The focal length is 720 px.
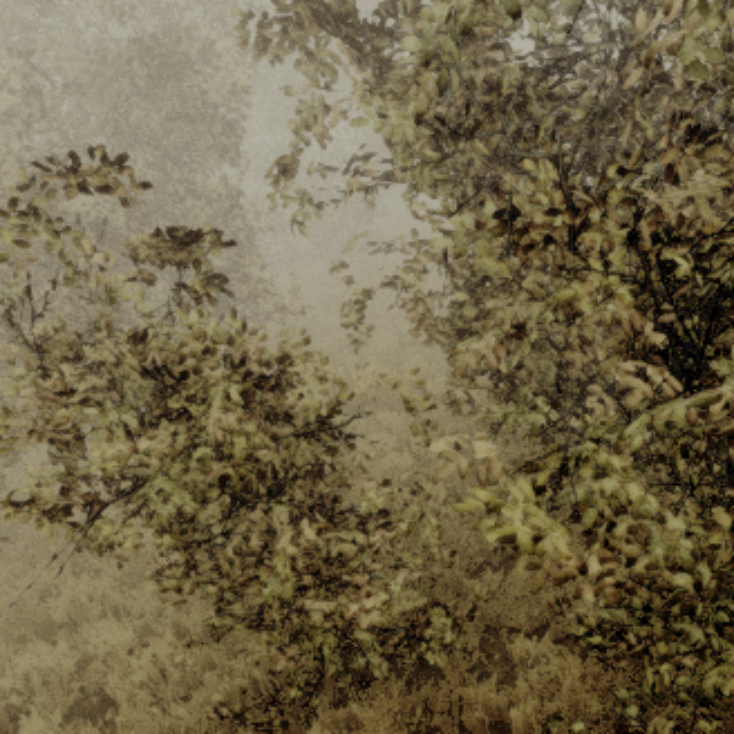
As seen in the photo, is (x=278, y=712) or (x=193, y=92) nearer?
(x=278, y=712)

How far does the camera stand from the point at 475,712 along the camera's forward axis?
15.3ft

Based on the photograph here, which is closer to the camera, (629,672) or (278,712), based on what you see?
(629,672)

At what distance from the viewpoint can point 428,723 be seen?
15.8 ft

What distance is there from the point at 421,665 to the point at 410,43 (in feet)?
15.5

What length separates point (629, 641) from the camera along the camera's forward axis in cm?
295

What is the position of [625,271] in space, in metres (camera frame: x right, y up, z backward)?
(0.88, 0.31, -2.43)

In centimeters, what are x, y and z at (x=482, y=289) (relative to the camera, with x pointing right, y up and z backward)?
(87, 54, -537)

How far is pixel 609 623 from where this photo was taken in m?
3.52

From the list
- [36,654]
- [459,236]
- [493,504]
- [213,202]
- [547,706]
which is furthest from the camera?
[213,202]

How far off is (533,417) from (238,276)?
949 centimetres

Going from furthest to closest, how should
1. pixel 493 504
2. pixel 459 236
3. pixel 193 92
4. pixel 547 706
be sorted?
pixel 193 92, pixel 547 706, pixel 459 236, pixel 493 504

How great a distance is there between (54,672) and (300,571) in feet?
11.3

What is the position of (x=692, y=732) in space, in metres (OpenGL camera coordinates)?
(1.94, -2.18, -3.91)

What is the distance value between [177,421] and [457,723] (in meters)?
3.09

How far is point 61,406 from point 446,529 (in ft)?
13.0

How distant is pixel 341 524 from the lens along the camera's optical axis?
4.49 m

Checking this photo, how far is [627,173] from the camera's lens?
230cm

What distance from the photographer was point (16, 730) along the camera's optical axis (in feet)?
19.5

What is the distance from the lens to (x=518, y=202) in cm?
267

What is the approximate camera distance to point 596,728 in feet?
13.7

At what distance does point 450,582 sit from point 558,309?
12.9 ft

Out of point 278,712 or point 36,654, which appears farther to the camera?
point 36,654
